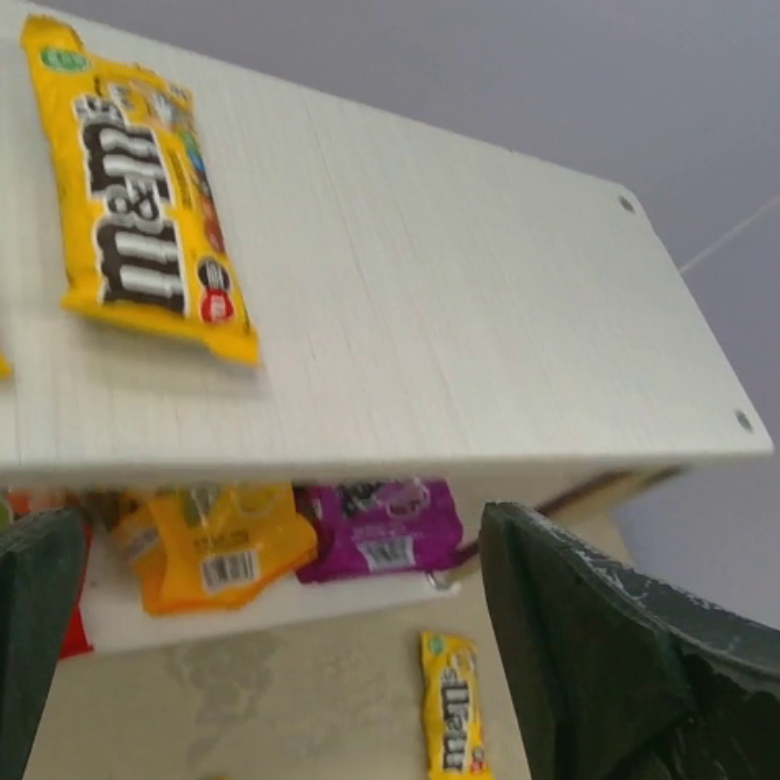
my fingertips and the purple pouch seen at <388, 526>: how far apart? The distance from the fingertips to the purple pouch seen at <388, 526> is 403 mm.
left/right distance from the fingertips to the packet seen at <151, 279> With respect to the gripper tips, the lateral displacement of the packet seen at <151, 279> is 41 mm to the left.
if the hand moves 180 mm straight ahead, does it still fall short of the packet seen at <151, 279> no
